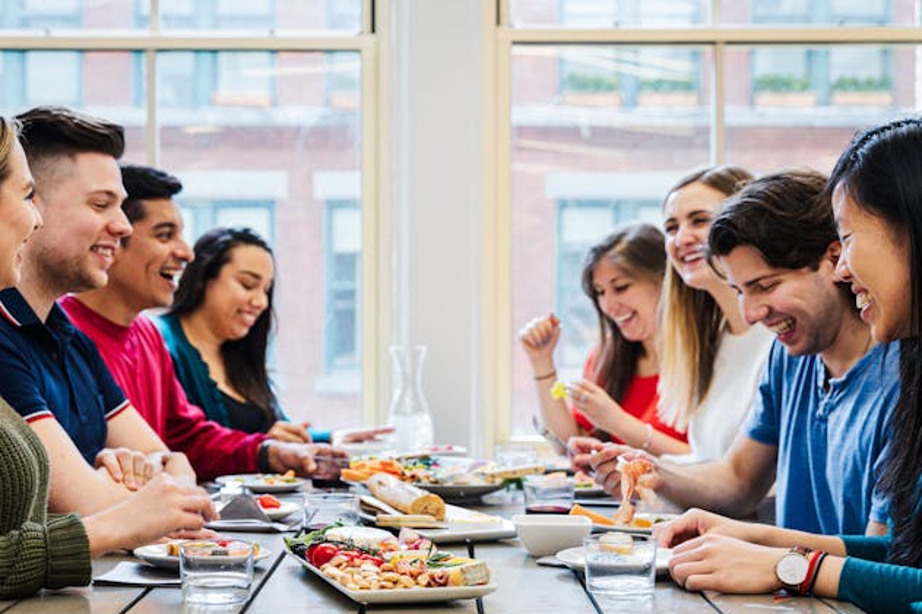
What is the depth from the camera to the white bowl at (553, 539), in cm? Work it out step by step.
Opposite edges: (514, 525), (593, 525)
Real span across the view ≈ 11.7 cm
Span in pixels = 593 - 514 = 79 px
Focal length ≈ 1290 px
Distance = focal length · real span / span in pixels = 1290 · 11.7 / 79 = 191.1 cm
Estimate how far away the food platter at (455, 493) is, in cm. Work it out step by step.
Opposite edges: (417, 486), (505, 487)
Real span across the view ≈ 17.8 cm
Span in pixels = √((505 - 417)² + (487 - 486)²) = 88 px
Distance = focal length · real span / span in pixels = 1290 · 17.8 / 88 = 260.9 cm
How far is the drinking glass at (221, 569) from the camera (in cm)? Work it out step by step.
Opposite edges: (179, 573), (254, 573)
Real span across the view ≈ 9.1 cm
Span in pixels = 254 - 179 = 75 px
Distance = focal length · real span / span in pixels = 1290 · 9.1 / 75 = 156.5 cm
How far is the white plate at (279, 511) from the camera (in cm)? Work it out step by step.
Opposite edges: (266, 516), (299, 505)
Real span across the view ≈ 6.3 cm
Span in pixels = √((299 - 266)² + (516 - 505)²) = 35 px
Distance = focal length · real span / span in pixels = 1290 · 6.3 / 35 = 232.2 cm
